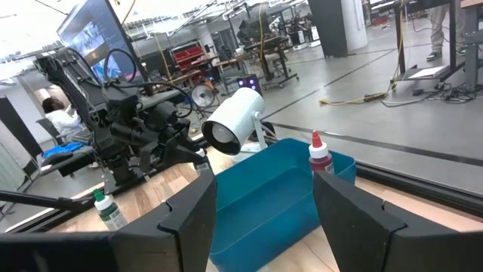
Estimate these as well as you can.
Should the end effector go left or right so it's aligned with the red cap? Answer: right
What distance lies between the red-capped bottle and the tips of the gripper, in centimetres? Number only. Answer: 28.7
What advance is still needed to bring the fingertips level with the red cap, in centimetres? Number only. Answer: 25.5
